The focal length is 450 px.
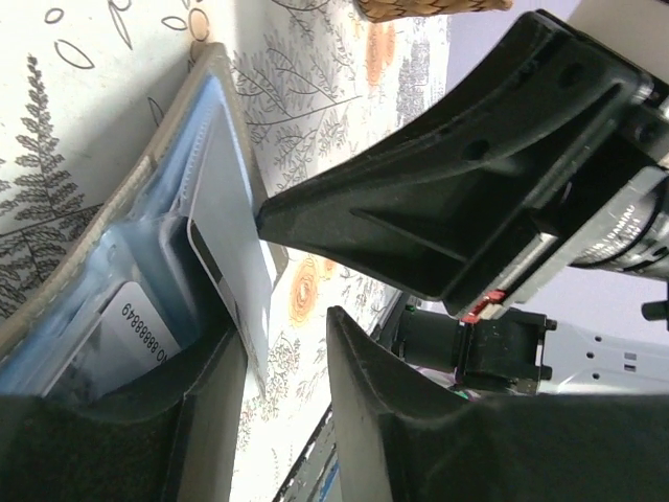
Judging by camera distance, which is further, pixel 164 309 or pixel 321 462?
pixel 321 462

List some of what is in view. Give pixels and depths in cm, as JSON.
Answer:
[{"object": "white numbered card", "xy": [123, 337], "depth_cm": 9.7}]

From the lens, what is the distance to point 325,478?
0.34 m

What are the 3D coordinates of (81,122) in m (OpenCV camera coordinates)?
(-0.057, -0.029, 0.097)

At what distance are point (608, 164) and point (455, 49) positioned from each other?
22.17 inches

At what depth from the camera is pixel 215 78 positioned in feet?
0.44

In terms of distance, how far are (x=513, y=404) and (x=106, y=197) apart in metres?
0.10

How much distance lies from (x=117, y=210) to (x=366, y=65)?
9.08 inches

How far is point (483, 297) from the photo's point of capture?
17.7cm

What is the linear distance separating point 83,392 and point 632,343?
0.47 metres

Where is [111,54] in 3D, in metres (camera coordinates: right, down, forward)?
(-0.053, -0.047, 0.102)

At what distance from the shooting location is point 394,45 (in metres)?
0.35

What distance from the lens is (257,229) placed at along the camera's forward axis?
0.17 meters

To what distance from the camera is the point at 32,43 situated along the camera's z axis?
84 mm

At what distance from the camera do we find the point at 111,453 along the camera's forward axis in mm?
45

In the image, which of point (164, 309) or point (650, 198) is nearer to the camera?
point (164, 309)

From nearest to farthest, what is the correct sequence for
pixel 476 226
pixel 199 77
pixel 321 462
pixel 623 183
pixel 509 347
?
pixel 199 77, pixel 623 183, pixel 476 226, pixel 321 462, pixel 509 347

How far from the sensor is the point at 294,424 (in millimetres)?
259
